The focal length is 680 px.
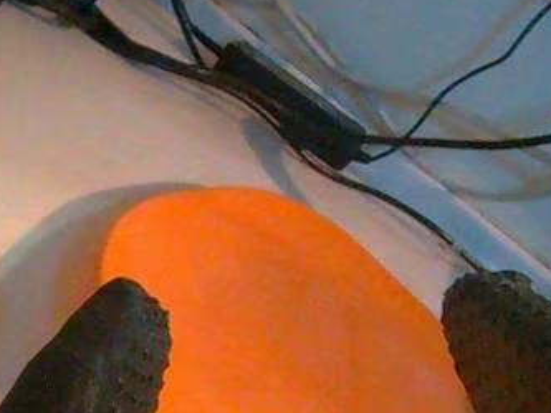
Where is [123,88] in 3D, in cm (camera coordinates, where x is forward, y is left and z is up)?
(37.4, 8.4, 6.5)

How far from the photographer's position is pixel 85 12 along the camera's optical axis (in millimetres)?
398

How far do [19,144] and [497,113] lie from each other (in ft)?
1.265

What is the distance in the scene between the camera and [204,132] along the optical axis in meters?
0.398

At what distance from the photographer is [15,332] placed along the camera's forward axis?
0.585 feet

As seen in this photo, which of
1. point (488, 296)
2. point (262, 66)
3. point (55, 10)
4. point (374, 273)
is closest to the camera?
point (488, 296)

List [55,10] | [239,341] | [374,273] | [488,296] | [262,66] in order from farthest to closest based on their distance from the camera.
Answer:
[262,66]
[55,10]
[374,273]
[239,341]
[488,296]

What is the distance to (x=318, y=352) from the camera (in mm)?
257

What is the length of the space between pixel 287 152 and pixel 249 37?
14.4cm

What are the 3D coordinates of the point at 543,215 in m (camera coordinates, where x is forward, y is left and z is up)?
(0.534, -0.212, -0.008)

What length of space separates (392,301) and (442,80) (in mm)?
277

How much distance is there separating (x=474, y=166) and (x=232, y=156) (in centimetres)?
23.6

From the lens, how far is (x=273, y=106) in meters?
0.489

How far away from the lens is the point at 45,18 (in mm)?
382

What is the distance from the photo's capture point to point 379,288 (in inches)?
12.27

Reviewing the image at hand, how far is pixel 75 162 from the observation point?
0.273 m

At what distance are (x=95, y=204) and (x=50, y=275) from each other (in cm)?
5.6

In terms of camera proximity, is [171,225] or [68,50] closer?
[171,225]

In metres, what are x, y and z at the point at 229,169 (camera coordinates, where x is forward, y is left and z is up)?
(0.377, 0.026, 0.020)

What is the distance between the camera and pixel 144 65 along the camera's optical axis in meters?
0.426

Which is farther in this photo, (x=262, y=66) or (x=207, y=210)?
(x=262, y=66)

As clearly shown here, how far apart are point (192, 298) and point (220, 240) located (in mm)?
39
